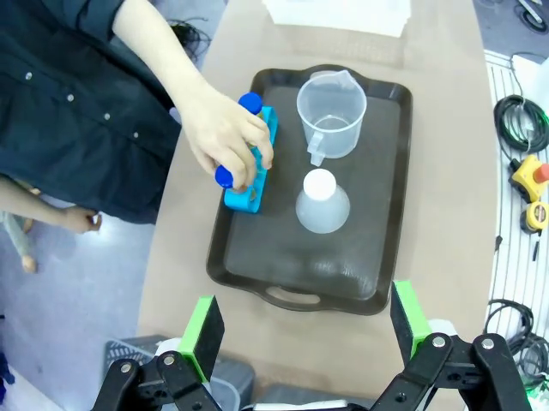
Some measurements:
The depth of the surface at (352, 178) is 49.5 centimeters.
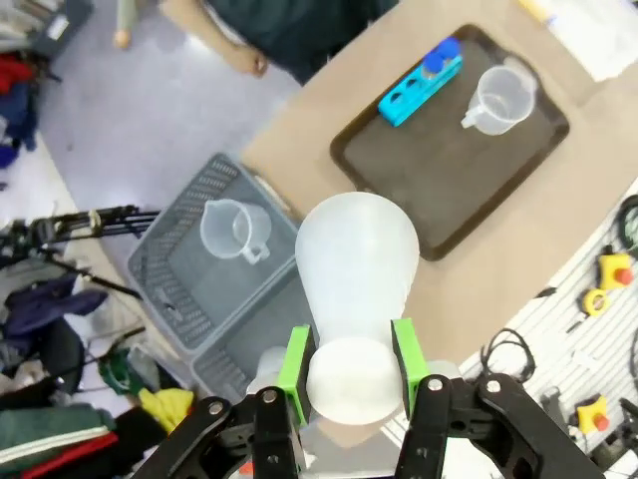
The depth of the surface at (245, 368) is 72.0 centimeters.
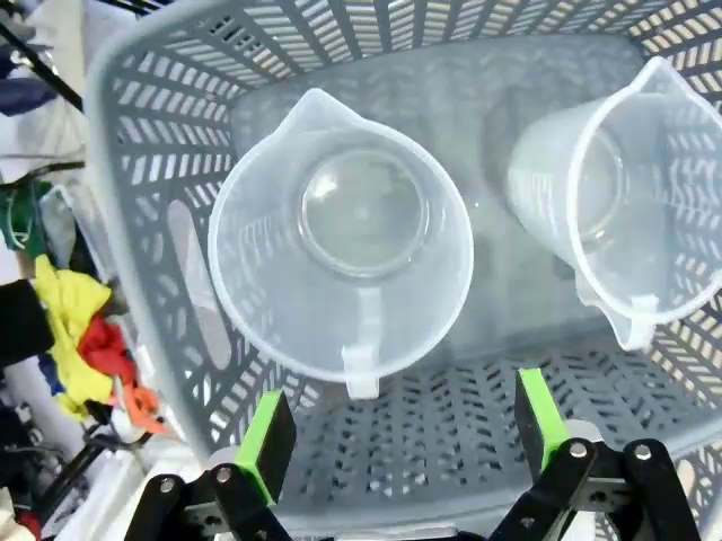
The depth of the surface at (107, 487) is 126.4 centimeters.
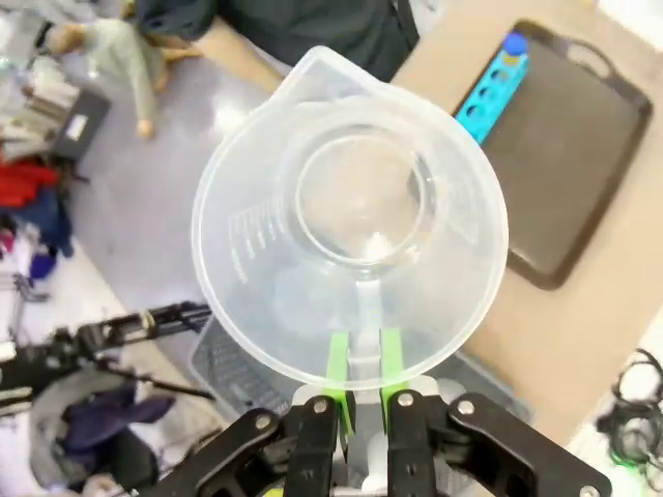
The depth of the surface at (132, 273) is 201.9 centimeters.
